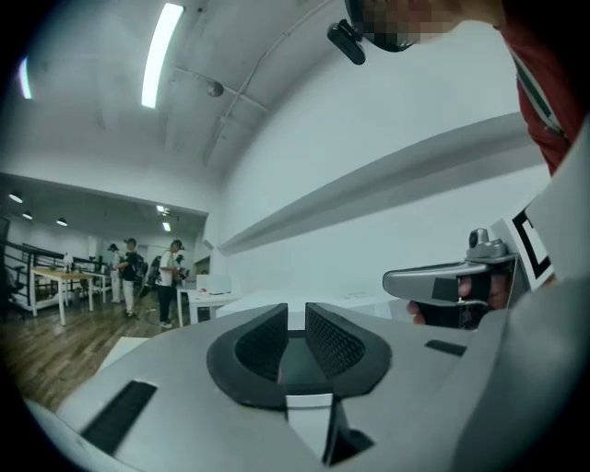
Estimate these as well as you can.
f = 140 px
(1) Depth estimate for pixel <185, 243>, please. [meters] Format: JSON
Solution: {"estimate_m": 4.394}
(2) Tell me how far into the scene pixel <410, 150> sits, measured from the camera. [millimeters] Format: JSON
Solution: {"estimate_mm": 394}
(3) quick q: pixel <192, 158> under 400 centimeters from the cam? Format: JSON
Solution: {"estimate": true}
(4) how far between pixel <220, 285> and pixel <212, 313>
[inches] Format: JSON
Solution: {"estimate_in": 31.5}
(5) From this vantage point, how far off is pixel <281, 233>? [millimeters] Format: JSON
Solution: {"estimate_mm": 1116}
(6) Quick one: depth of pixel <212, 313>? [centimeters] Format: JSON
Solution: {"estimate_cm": 197.4}
